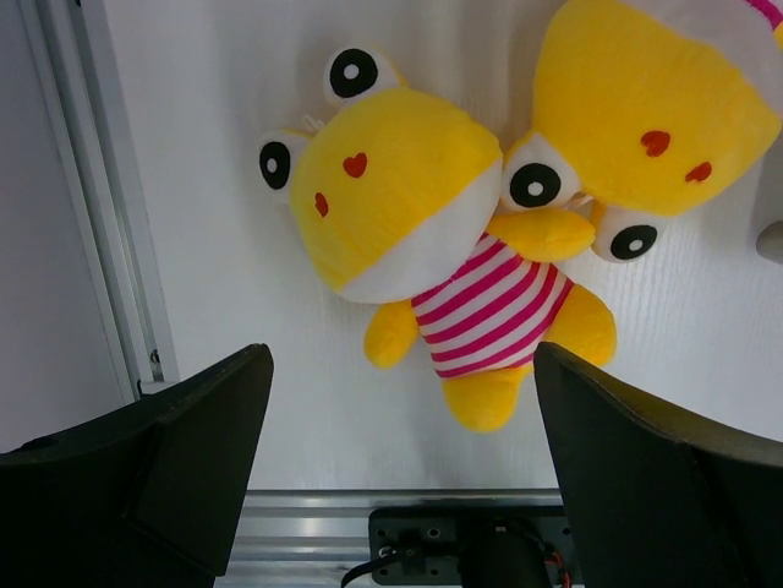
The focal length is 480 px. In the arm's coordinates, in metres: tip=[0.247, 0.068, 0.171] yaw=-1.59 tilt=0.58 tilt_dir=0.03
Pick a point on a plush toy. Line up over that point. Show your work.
Plush toy: at (395, 190)
Where the gripper would land: (408, 284)
Gap right in the image ≈ -0.005 m
Gap up in the image ≈ 0.046 m
Image right, in the arm's axes = (cos(yaw), sin(yaw)) = (cos(-1.59), sin(-1.59)) = (-0.019, -1.000)
Image up, in the arm's axes = (-sin(yaw), cos(yaw)) = (1.000, -0.019)
Move = gap right * image right + gap up * image up = -0.005 * (-0.019, -1.000) + 0.046 * (1.000, -0.019) = (0.046, 0.004) m
New position = tip + move = (0.247, 0.068) + (0.046, 0.004) = (0.293, 0.072) m
Distance to move = sqrt(0.046^2 + 0.004^2) = 0.046 m
Already lined up (within 0.02 m)? 0.046 >= 0.02, so no
